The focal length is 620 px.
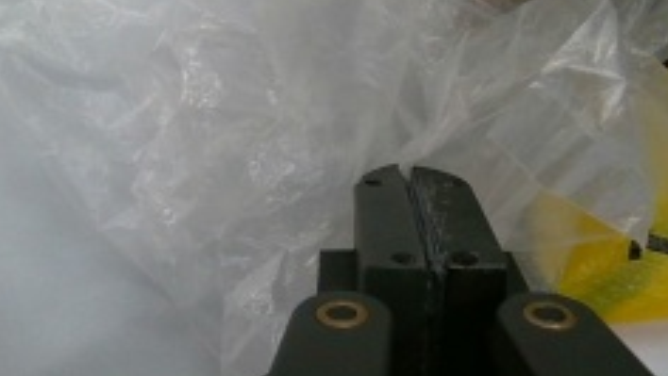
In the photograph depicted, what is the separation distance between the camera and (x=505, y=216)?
9.9 cm

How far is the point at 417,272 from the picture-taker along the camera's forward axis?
2.87 inches

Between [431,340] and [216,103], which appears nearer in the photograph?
[431,340]

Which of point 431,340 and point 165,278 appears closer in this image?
point 431,340

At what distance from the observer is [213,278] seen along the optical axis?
102 millimetres

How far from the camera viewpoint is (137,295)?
0.108 metres

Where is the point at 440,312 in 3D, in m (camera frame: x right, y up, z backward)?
(0.013, -0.015, -0.074)

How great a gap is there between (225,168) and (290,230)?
0.017 m

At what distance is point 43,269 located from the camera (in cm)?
11.1

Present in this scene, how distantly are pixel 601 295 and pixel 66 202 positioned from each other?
9.5cm

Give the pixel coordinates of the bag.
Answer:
(287, 55)

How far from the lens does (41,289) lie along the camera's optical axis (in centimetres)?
10.9

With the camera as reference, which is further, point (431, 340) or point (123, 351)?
point (123, 351)

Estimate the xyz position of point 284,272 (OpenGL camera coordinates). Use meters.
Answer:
(-0.008, -0.014, -0.102)

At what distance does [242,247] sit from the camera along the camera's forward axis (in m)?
0.104

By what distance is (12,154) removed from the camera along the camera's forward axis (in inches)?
4.67

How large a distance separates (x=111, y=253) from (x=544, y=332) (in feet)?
0.254

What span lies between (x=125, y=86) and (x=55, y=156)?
0.019 meters
